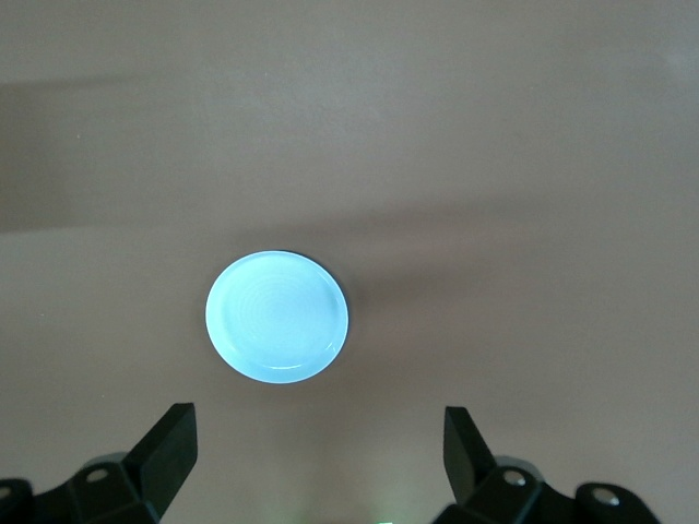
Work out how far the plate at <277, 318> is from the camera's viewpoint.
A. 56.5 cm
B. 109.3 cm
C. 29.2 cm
A

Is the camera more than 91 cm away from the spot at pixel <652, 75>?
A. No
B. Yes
A

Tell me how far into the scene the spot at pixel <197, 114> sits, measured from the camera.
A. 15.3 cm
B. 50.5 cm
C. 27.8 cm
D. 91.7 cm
B

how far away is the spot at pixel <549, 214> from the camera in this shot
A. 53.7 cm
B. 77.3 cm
A

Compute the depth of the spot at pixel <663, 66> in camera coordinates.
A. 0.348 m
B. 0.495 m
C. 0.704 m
B

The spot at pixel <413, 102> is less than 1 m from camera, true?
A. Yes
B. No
A

